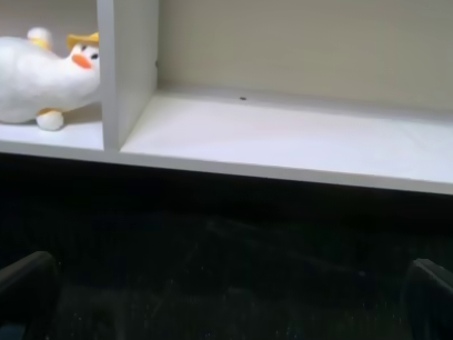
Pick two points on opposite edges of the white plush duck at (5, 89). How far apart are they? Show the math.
True span ≈ 7.2 cm
Endpoints: (2, 121), (11, 37)
Span in pixels = √((11 - 2)² + (121 - 37)²) = 84 px
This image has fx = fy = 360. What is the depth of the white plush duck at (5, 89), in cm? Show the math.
Distance = focal length · true span / span in pixels = 360 · 7.2 / 84 = 30.9 cm
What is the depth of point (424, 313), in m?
0.087
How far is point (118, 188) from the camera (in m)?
0.425
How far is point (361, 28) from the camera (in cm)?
43.3
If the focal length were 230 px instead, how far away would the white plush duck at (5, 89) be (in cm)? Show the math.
Distance = focal length · true span / span in pixels = 230 · 7.2 / 84 = 19.7 cm
